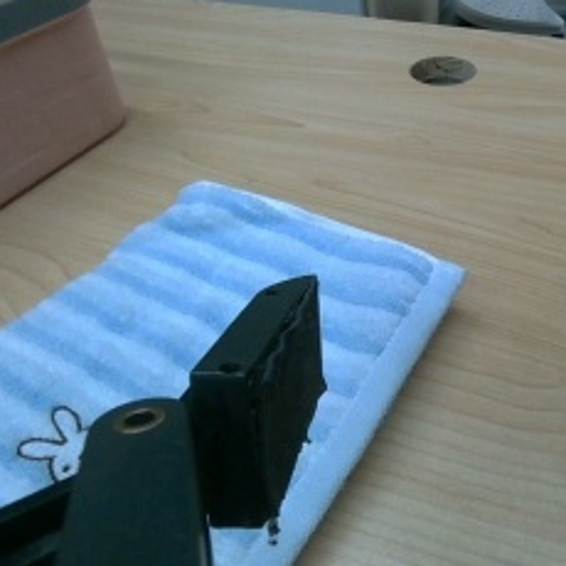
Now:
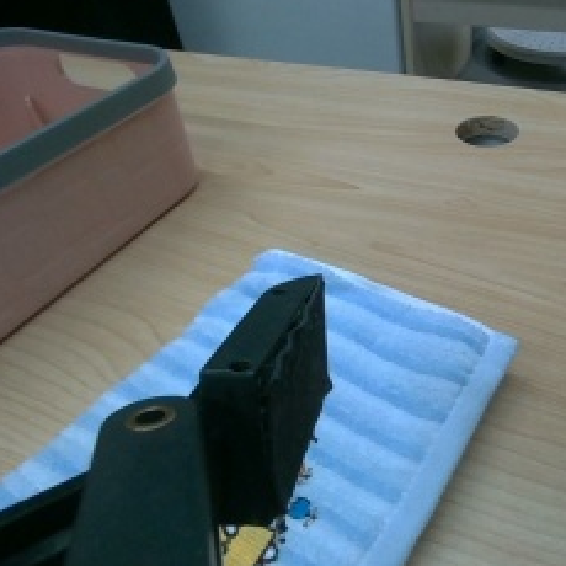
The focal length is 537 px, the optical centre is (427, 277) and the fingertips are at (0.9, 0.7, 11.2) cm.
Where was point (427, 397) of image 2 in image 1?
[363, 329]
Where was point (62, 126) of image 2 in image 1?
out of view
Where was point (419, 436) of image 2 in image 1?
[352, 370]
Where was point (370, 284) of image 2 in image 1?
[306, 215]
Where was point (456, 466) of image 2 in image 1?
[392, 401]
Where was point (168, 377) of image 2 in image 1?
[71, 314]
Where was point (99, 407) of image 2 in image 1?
out of view
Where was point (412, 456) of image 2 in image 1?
[343, 391]
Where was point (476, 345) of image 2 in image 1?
[418, 274]
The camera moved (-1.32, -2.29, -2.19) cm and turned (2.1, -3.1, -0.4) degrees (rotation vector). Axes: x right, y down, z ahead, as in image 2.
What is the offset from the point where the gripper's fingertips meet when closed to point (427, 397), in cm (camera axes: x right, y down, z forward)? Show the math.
Same point in image 1: (363, 329)
Lens distortion: small
Without the rotation = (363, 329) rotated by (-2.1, 3.1, 0.4) degrees = (392, 348)
Parallax in y = 348 - 397 = -49 px
Pixels from centre = 348 - 277 = 71 px
Depth = (focal length × move down - pixels from centre × move ahead) / parallax = (537 × (-2.29) - 71 × (-2.19)) / (-49) = (-1229.73 - (-155.49)) / (-49) = -1074.24 / (-49) = 21.9 cm
Right of the camera = (x - centre x) × depth / focal length = (427 - 427) × 21.9 / 537 = 0.0 cm
Down from the camera = (y - centre y) × depth / focal length = (397 - 277) × 21.9 / 537 = 4.9 cm
Offset = (right, down, depth) - fingertips = (0.0, 4.9, 21.9) - (0.9, 0.7, 11.2) = (-0.9, 4.2, 10.7) cm
If I closed now, would that point be between the fingertips? no
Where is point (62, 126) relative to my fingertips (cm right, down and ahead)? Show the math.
Same point in image 1: out of view, so can't triangulate
Depth by eye ≈ 27.1 cm
Right of the camera ≈ -18.6 cm
Down from the camera ≈ -7.7 cm
Offset = (right, down, depth) - fingertips = (-18.6, -7.7, 27.1) - (0.9, 0.7, 11.2) = (-19.5, -8.4, 15.9) cm
If I closed now, would that point be between the fingertips? no
